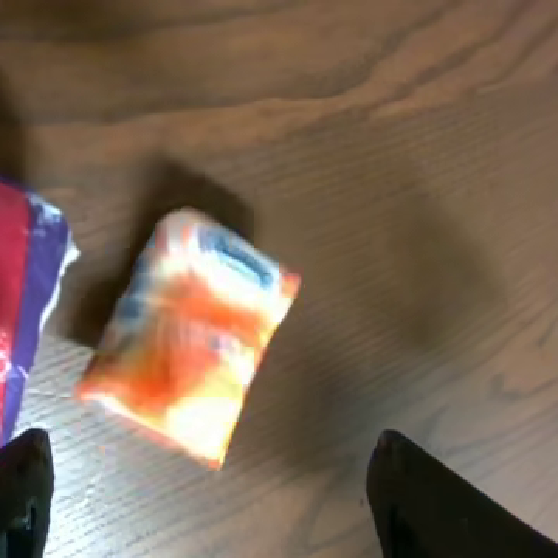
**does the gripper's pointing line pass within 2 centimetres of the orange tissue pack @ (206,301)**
Yes

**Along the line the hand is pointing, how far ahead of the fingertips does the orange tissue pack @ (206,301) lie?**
77 millimetres or so.

